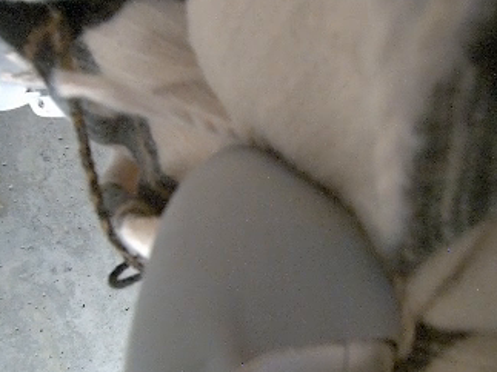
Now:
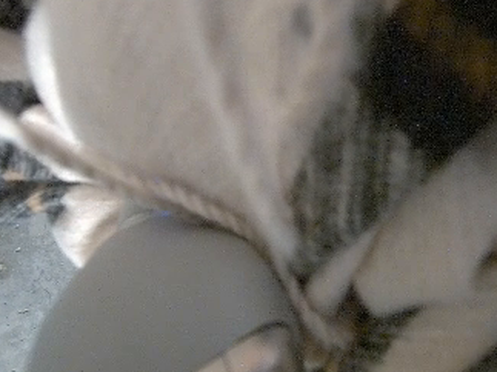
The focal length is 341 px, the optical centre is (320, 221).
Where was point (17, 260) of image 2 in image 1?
[12, 198]
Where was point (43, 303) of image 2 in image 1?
[46, 238]
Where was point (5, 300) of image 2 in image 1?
[8, 237]
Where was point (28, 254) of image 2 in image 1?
[21, 191]
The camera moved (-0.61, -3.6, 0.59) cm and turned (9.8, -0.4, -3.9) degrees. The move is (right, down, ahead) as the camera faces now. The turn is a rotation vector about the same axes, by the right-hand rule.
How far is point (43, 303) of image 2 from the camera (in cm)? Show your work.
Match in image 1: (46, 238)
Lens distortion: small, but non-square pixels can throw off triangulation
Depth by eye ≈ 65.9 cm
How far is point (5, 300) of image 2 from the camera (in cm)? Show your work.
Match in image 1: (8, 237)
Lens distortion: small, but non-square pixels can throw off triangulation
Depth by eye ≈ 63.1 cm
